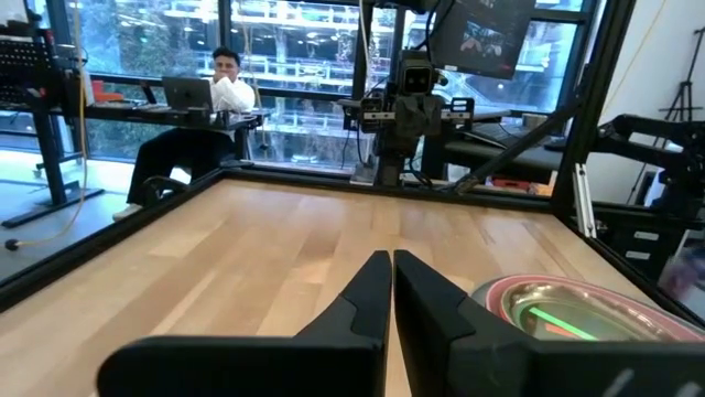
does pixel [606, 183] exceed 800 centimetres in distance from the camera no
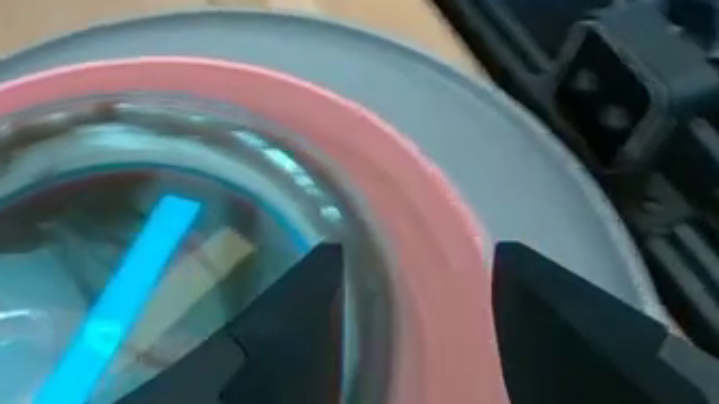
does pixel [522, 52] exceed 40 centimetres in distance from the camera no
